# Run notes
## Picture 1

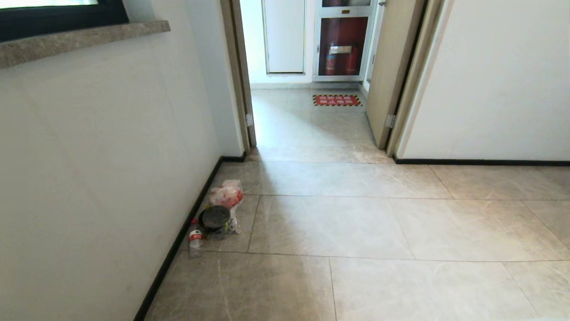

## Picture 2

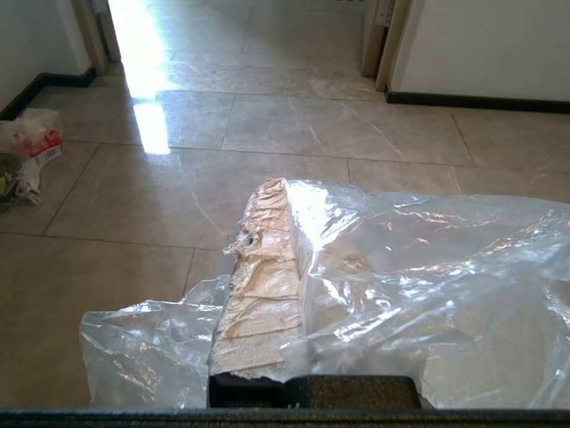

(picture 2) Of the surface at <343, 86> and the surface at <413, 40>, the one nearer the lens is the surface at <413, 40>.
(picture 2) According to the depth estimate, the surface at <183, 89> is 1.53 m from the camera.
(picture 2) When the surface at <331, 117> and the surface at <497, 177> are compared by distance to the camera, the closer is the surface at <497, 177>.
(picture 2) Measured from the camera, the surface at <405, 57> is 1.40 m away.
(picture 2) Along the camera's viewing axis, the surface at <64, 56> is 1.42 m out.
